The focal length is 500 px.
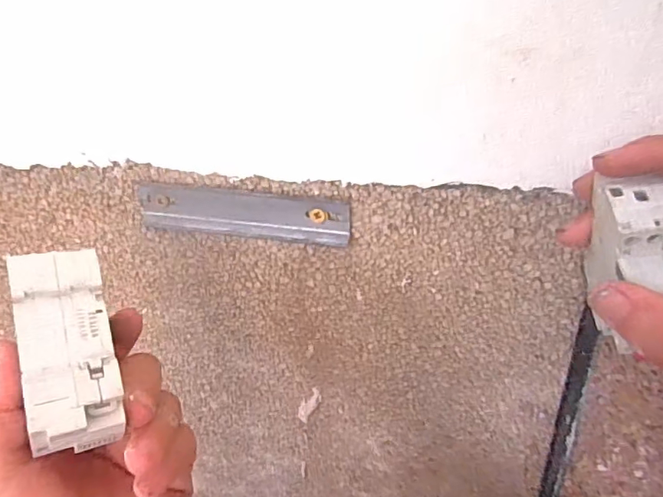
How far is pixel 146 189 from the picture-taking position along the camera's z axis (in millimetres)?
332

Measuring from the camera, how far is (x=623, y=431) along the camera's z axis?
1.125 feet

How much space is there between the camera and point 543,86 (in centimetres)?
24.5

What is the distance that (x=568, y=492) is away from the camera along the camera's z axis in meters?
0.383

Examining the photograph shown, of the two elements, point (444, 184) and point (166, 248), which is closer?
point (444, 184)

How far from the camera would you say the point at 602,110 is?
0.806ft

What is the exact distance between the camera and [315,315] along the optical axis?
0.356 metres

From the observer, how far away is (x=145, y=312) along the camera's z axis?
1.274ft

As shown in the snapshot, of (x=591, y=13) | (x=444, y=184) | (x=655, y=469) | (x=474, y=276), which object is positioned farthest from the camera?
(x=655, y=469)

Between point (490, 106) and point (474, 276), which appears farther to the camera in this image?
point (474, 276)

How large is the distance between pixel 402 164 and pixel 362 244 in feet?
0.205

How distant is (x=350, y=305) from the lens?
13.59 inches

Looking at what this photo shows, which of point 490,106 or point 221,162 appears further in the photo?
point 221,162

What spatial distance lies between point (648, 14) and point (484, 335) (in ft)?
0.657

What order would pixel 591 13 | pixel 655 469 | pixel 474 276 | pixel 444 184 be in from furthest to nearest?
pixel 655 469 > pixel 474 276 > pixel 444 184 > pixel 591 13

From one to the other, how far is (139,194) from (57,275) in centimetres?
12.3

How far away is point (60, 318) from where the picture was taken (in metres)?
0.219

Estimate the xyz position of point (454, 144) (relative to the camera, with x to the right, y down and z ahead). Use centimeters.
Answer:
(6.7, -5.7, 27.0)

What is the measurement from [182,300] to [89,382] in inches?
6.75

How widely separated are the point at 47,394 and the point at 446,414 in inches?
10.79

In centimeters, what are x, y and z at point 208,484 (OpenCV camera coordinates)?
(-11.9, 22.8, 47.7)

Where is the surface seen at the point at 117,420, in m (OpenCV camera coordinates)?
(-0.092, 0.074, 0.212)

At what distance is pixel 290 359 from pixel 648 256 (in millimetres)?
252
